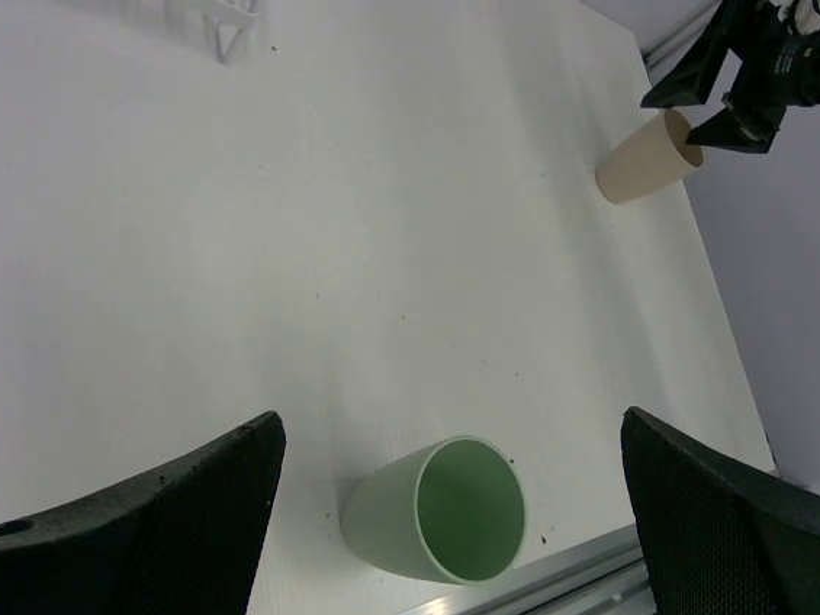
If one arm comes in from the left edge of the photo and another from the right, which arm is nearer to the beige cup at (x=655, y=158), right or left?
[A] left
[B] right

[B] right

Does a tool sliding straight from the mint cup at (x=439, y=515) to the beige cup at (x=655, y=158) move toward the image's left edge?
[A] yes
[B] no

[B] no

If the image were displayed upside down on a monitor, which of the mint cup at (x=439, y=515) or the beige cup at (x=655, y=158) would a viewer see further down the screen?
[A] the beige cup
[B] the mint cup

[A] the beige cup

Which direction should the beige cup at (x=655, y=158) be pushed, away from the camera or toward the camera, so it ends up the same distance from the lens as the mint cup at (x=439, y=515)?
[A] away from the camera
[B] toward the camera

[B] toward the camera

